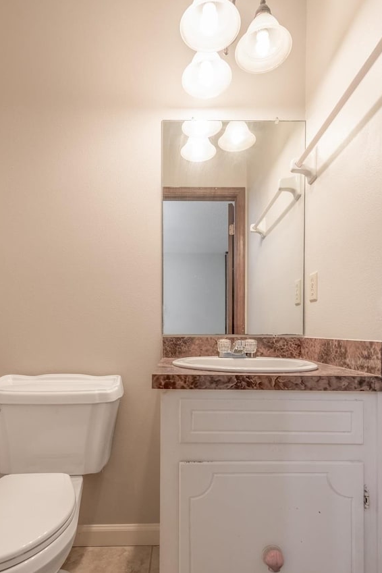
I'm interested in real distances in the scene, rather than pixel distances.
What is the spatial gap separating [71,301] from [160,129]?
0.83 metres

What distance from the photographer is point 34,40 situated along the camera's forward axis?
1.53 m

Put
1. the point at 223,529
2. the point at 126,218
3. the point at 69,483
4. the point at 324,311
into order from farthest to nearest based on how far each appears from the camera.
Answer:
1. the point at 126,218
2. the point at 324,311
3. the point at 69,483
4. the point at 223,529

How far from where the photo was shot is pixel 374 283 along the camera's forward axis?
0.94 metres

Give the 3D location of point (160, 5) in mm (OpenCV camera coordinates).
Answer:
(-129, -1208, 1534)

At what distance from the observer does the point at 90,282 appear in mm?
1474

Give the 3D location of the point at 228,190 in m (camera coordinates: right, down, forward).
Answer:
(0.16, -0.41, 1.51)

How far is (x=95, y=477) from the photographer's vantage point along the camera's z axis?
1423 mm

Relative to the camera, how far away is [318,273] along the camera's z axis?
133 cm

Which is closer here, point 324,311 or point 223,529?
point 223,529

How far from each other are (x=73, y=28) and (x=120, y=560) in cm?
220

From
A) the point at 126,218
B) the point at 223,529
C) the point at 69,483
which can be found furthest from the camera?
the point at 126,218

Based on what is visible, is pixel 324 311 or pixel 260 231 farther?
pixel 260 231

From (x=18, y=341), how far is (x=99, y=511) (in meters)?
0.79

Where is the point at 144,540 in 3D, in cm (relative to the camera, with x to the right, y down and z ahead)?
(-20, 106, 140)

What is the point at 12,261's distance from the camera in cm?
147

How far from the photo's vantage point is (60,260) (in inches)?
58.2

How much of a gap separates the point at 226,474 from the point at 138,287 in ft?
2.72

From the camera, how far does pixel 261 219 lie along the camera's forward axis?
1519 millimetres

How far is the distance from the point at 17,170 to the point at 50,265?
434 millimetres

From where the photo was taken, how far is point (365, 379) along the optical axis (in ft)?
2.89

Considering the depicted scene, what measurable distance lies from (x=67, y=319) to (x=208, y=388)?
0.82m
